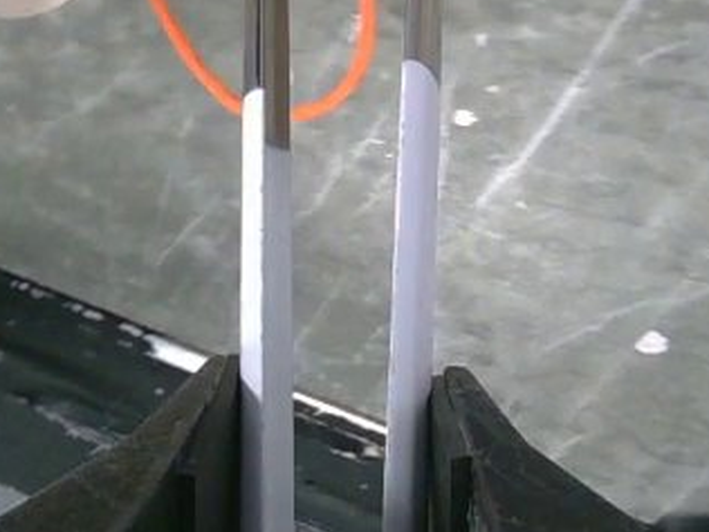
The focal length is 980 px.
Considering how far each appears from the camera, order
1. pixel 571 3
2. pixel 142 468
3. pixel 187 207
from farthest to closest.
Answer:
pixel 187 207, pixel 571 3, pixel 142 468

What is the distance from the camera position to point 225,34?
38.7cm

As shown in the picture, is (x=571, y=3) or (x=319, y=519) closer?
(x=571, y=3)

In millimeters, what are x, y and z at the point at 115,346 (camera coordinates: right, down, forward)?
(-111, 38, 459)

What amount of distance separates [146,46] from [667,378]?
245 millimetres

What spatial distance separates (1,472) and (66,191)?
0.17m

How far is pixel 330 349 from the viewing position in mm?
411

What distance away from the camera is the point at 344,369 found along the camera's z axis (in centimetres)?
41.2

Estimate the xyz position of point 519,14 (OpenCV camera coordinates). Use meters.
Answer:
(0.057, -0.087, 0.336)

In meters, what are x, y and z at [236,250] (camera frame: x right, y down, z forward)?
(-0.050, -0.007, 0.416)

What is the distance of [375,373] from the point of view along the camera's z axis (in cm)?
40.6

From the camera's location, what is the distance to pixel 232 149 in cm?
40.2

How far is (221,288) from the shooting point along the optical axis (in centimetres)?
42.5

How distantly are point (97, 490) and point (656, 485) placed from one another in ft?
1.04

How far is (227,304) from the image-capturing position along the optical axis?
1.399ft

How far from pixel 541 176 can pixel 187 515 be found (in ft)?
0.92

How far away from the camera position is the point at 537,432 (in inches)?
15.08

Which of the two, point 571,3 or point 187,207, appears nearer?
point 571,3

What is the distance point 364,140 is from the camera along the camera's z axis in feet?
1.23

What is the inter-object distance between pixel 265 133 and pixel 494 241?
248 mm

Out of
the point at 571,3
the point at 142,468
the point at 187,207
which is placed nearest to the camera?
the point at 142,468

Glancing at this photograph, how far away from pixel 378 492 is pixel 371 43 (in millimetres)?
189

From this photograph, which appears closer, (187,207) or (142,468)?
(142,468)
